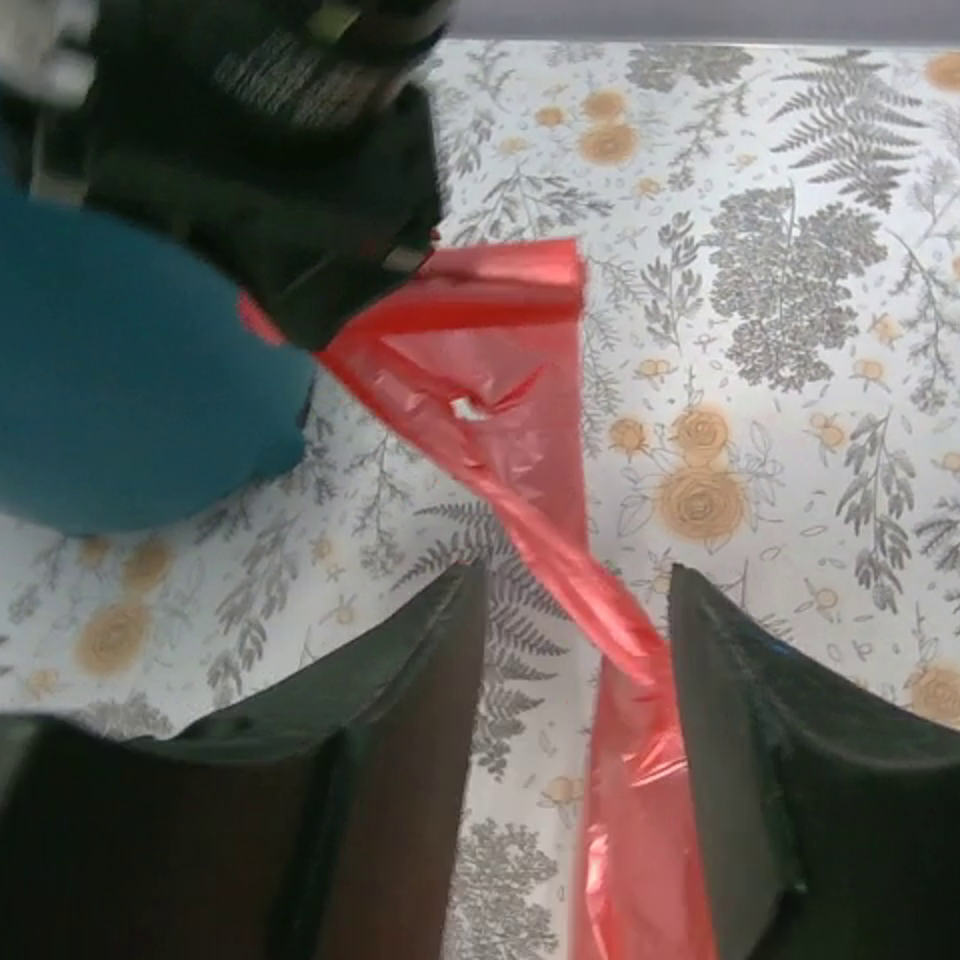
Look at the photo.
the red trash bag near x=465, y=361 L/R of the jaws: Left
approach-axis distance from the gripper tips to the red trash bag: 0.138 metres
